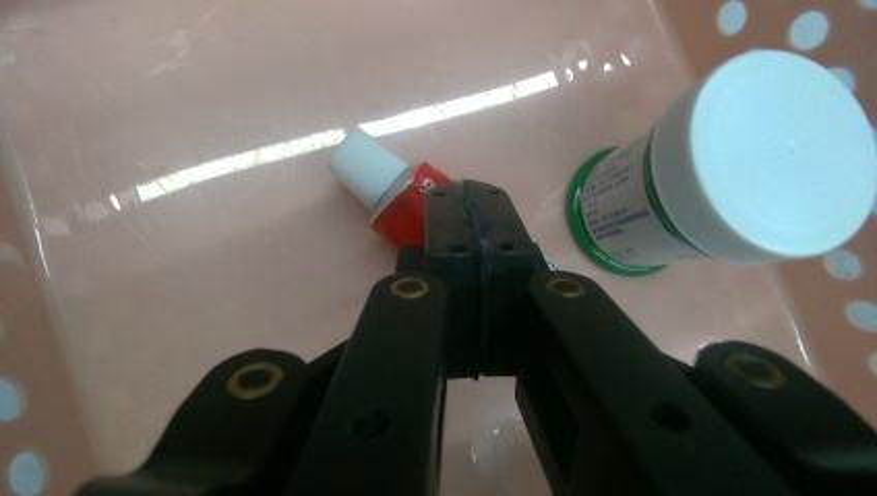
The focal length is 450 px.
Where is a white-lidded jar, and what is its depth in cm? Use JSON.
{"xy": [724, 172], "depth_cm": 8.0}
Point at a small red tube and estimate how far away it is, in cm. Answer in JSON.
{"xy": [400, 203], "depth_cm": 10.3}
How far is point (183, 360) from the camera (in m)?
0.112
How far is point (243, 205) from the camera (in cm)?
11.9
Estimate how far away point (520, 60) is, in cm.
13.6
